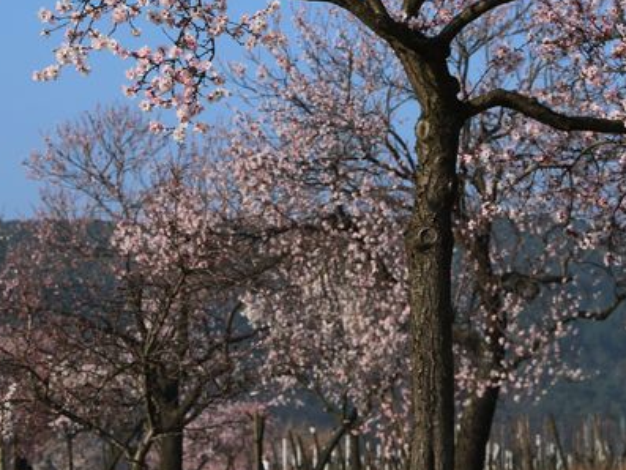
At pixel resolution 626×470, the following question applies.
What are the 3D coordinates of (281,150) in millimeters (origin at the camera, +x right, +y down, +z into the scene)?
(-651, -1752, 33695)

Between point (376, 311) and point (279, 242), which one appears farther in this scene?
point (376, 311)

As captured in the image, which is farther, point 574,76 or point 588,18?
point 574,76

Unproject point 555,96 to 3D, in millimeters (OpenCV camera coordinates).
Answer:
(3235, -1835, 21385)

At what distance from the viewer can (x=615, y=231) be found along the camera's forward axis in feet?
54.1

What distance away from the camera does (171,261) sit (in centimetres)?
1822

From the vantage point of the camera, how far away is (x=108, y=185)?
167ft

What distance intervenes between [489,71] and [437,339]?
19.8 m

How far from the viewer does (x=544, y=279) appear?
3261 centimetres

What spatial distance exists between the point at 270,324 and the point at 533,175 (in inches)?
490

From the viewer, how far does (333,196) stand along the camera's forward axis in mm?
32609

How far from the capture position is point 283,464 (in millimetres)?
59806

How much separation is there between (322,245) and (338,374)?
29.2ft

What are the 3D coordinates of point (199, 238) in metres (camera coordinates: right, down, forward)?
(-1.22, 0.04, 17.66)

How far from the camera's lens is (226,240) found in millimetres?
26395

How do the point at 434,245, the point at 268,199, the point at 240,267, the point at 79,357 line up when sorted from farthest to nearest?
the point at 268,199 > the point at 240,267 > the point at 79,357 > the point at 434,245

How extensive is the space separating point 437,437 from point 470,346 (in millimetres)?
21177

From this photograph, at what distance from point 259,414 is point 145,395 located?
3055cm

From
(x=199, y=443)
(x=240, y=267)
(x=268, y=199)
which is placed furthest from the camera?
(x=199, y=443)

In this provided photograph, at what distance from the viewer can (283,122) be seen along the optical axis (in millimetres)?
34689

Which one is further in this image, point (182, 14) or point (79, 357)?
point (79, 357)

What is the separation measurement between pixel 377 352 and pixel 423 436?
84.3 ft

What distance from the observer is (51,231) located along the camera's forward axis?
173ft
